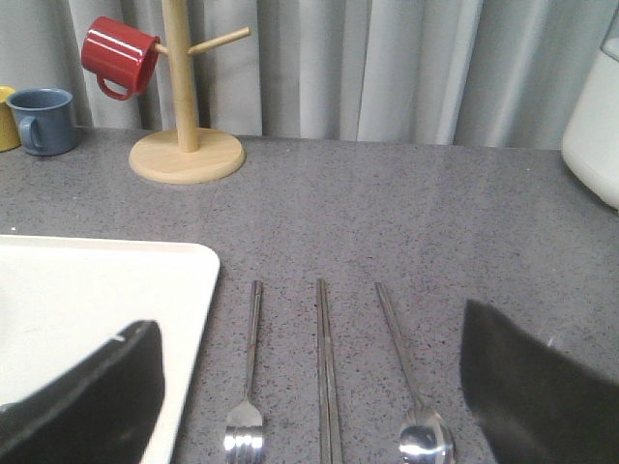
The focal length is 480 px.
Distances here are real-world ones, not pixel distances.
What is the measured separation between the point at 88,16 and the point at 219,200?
313 millimetres

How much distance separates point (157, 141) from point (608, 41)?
23.03 inches

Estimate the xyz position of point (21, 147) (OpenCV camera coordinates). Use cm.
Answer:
(-38.5, -9.9, 64.9)

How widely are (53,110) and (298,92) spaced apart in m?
0.328

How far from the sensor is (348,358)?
0.377 metres

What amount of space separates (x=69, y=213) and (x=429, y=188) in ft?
1.404

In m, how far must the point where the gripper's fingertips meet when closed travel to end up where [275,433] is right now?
0.235

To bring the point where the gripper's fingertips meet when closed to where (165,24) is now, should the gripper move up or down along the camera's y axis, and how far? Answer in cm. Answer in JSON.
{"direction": "up", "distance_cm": 25.8}

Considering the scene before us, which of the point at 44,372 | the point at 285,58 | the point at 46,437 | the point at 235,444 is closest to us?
the point at 46,437

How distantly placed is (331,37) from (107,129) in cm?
35.4

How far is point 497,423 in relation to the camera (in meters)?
0.099

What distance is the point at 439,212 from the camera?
0.564 meters

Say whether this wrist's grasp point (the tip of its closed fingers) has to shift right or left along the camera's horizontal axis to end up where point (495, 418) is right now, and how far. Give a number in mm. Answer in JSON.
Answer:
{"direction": "right", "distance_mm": 36}

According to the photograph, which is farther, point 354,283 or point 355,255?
point 355,255

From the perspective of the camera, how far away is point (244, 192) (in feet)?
1.907

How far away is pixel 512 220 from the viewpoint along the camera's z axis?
1.818ft

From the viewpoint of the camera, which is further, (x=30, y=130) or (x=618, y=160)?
(x=30, y=130)

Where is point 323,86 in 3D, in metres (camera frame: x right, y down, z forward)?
(0.025, -0.196, 0.696)

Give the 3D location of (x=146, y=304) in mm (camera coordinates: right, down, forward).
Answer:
(-138, 73, 412)

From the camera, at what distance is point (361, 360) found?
377 millimetres

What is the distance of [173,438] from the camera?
305 millimetres

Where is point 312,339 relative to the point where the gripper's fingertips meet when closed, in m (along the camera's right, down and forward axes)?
(0.002, 0.066, 0.275)

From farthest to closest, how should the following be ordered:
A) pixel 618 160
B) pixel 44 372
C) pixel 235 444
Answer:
pixel 618 160 > pixel 44 372 > pixel 235 444

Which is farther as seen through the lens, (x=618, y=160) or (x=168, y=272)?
(x=618, y=160)

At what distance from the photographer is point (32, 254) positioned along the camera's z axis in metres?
0.459

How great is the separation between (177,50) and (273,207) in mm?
217

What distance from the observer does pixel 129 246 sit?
467mm
